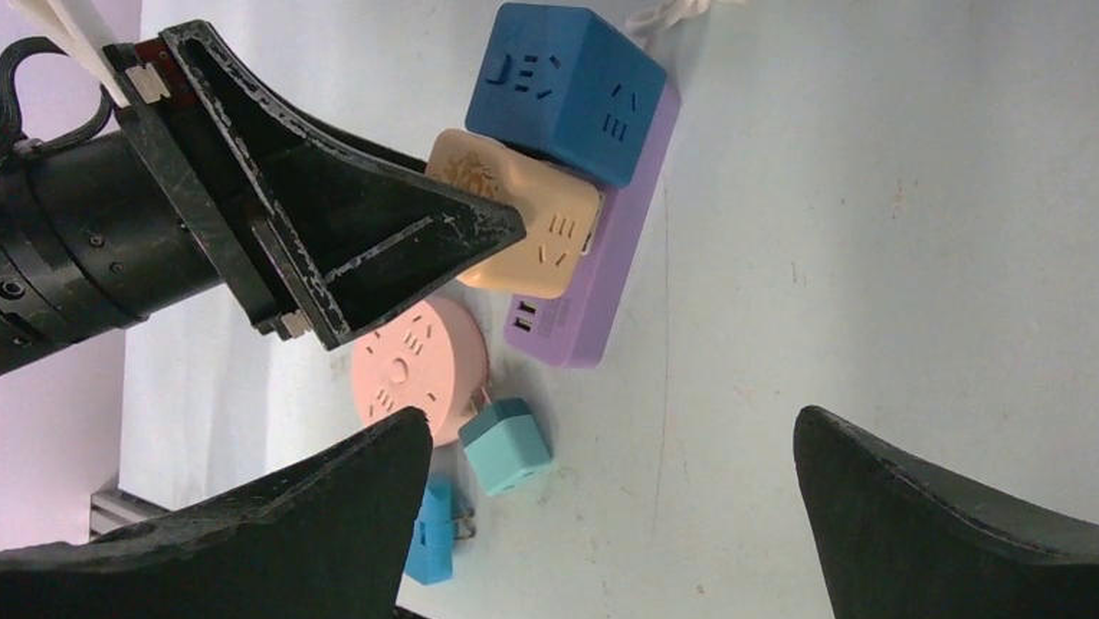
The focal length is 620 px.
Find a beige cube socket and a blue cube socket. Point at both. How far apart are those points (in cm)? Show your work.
Beige cube socket: at (486, 169), depth ≈ 24.7 cm
Blue cube socket: at (567, 94), depth ≈ 24.9 cm
Offset in the image plane ≈ 4.4 cm
Depth offset = 24.9 - 24.7 = 0.2 cm
Distance = √(offset in the image plane² + depth offset²) = √(4.4² + 0.2²) = 4.4 cm
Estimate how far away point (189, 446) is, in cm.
60.2
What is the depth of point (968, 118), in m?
0.255
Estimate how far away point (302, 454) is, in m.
0.500
